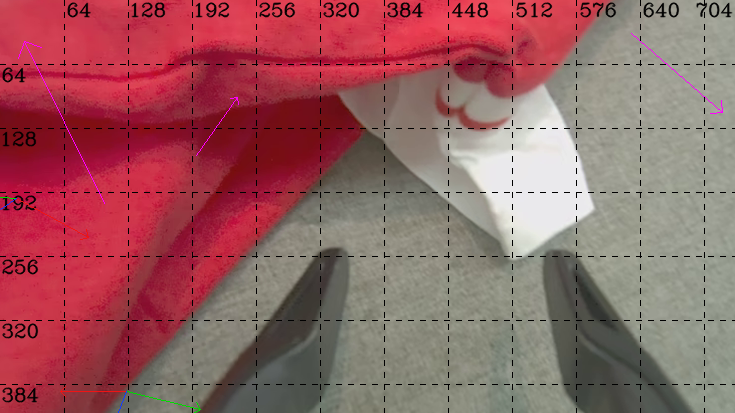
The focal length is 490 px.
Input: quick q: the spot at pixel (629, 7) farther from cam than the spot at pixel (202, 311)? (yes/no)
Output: Yes.
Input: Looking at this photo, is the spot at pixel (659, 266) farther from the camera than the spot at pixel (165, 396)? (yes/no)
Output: Yes.
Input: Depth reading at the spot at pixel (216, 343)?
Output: About 118 mm.
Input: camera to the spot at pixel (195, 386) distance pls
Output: About 114 mm.
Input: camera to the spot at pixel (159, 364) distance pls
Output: About 116 mm.
